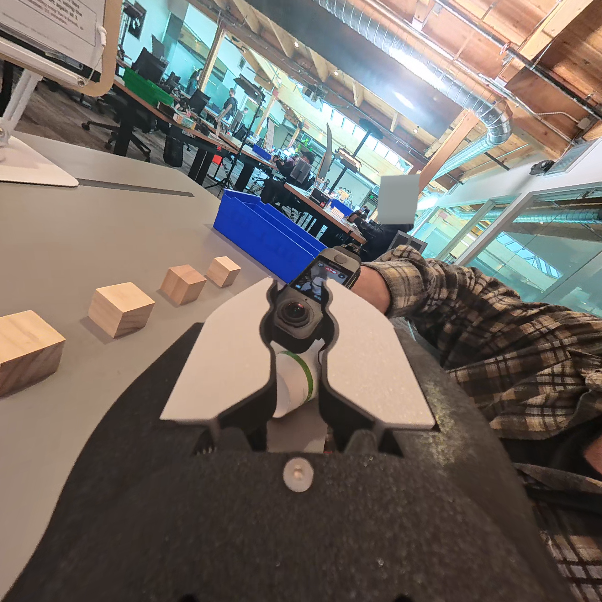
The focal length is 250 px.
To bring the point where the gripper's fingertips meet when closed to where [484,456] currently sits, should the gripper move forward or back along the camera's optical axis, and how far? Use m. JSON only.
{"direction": "back", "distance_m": 0.087}

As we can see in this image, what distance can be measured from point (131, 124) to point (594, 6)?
415.3cm

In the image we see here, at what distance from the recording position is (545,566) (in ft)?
0.138

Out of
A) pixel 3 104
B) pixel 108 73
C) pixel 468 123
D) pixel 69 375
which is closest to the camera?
pixel 69 375

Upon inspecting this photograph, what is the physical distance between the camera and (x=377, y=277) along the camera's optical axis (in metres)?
0.367

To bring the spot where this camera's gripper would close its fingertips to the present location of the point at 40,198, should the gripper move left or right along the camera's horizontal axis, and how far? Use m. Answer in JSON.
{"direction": "left", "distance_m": 0.382}

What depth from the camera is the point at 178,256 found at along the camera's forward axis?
46.2cm

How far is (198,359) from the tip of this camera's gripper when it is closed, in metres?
0.077

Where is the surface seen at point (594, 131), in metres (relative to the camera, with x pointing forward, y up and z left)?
(2.889, 1.939, -3.363)

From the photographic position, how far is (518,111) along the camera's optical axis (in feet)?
10.500

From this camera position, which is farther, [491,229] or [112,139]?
[491,229]

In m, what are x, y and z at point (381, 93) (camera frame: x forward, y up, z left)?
(3.776, 3.096, -1.202)

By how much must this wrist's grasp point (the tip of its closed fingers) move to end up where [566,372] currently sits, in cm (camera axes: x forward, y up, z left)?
(17.1, -9.9, -33.1)

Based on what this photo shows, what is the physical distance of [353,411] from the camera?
2.61 inches

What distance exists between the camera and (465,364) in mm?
431

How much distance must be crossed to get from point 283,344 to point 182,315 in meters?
0.222

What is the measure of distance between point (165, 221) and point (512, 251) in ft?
12.750

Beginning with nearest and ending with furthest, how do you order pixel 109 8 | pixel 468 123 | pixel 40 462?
pixel 40 462 → pixel 109 8 → pixel 468 123

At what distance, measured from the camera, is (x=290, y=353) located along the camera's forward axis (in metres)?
0.288

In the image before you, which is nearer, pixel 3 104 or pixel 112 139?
pixel 3 104

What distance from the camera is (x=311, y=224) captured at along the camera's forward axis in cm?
382.6

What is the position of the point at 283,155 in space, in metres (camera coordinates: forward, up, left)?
(4.997, 2.881, 0.344)

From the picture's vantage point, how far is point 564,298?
7.077 ft

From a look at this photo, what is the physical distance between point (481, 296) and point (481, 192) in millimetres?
5843

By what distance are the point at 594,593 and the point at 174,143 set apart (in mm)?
3938

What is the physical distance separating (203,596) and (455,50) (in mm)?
4794

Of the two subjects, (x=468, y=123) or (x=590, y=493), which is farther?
(x=468, y=123)
